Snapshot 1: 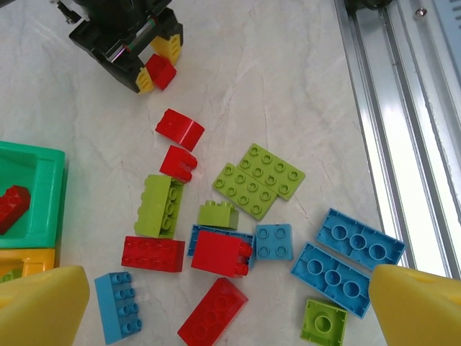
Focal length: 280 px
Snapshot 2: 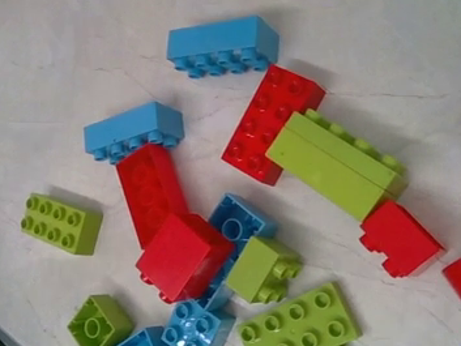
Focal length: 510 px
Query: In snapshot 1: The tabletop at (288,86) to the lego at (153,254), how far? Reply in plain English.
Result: I get 232 mm.
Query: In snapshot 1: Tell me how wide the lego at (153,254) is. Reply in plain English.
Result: I'd say 32 mm.
